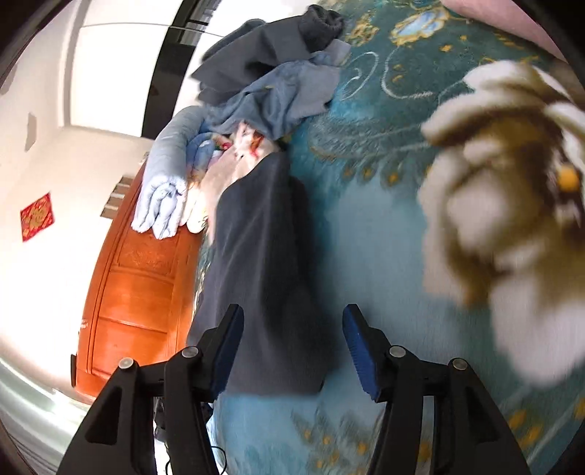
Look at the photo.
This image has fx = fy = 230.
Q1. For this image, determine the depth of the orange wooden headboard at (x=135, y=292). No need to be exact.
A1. 36 inches

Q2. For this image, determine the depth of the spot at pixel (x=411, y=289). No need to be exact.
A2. 4 inches

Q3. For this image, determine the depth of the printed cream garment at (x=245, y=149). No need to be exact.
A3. 13 inches

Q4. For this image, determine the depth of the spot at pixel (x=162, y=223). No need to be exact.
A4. 41 inches

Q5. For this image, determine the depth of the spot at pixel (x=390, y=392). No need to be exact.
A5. 2 inches

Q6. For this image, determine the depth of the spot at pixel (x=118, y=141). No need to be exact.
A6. 57 inches

